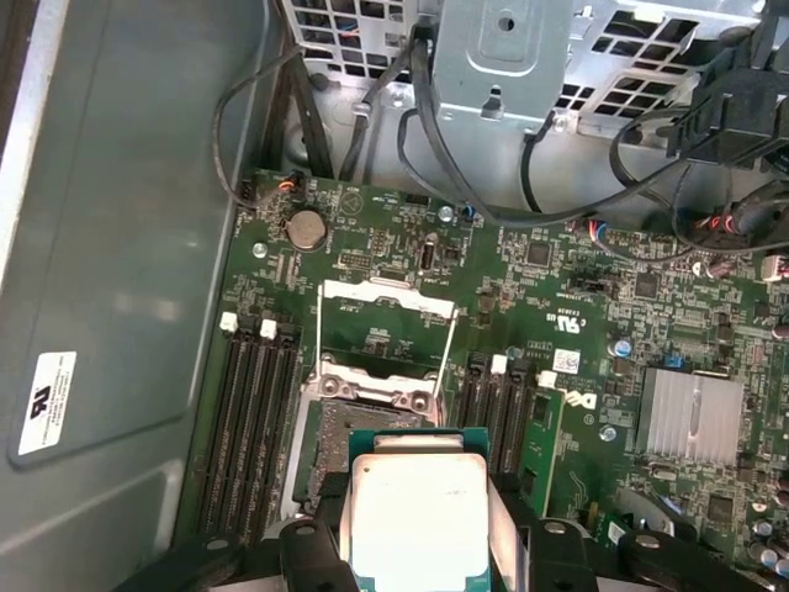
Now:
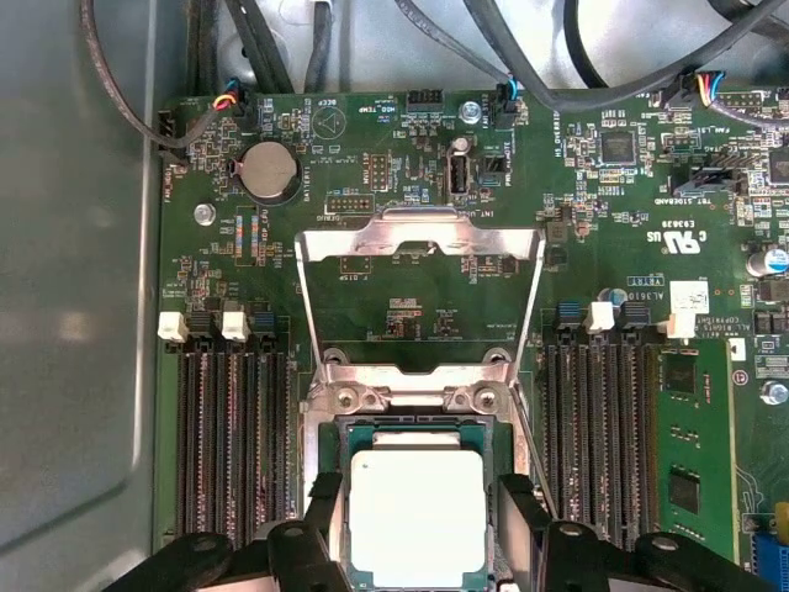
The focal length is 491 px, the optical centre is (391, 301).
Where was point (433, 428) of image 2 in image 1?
[383, 417]
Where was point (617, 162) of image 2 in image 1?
[536, 263]
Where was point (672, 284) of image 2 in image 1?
[557, 350]
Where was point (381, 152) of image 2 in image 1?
[382, 229]
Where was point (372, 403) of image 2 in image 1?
[347, 393]
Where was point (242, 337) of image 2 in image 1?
[272, 337]
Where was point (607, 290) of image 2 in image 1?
[512, 347]
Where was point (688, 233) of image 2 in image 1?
[574, 319]
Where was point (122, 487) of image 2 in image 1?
[178, 418]
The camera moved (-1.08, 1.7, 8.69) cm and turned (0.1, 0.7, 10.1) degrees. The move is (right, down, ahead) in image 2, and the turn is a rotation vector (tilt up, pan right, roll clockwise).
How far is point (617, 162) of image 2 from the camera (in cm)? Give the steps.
Match in image 1: (536, 263)
Lens distortion: small
Corrected for the turn = (536, 263) rotated by (-0.1, -0.7, -10.1) degrees = (521, 240)
Disparity in x = 521 - 617 = -96 px
Pixels from centre = 521 - 391 = 130 px
Depth = (focal length · move right - pixels from centre · move ahead) / disparity = (491 · (-1.08) - 130 · 8.69) / (-96) = (-530.28 - 1129.7) / (-96) = -1659.98 / (-96) = 17.3 cm
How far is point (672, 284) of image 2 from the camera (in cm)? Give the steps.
Match in image 1: (557, 350)
Lens distortion: small
Corrected for the turn = (557, 350) rotated by (-0.1, -0.7, -10.1) degrees = (556, 321)
Disparity in x = 556 - 672 = -116 px
Pixels from centre = 556 - 391 = 165 px
Depth = (focal length · move right - pixels from centre · move ahead) / disparity = (491 · (-1.08) - 165 · 8.69) / (-116) = (-530.28 - 1433.85) / (-116) = -1964.13 / (-116) = 16.9 cm
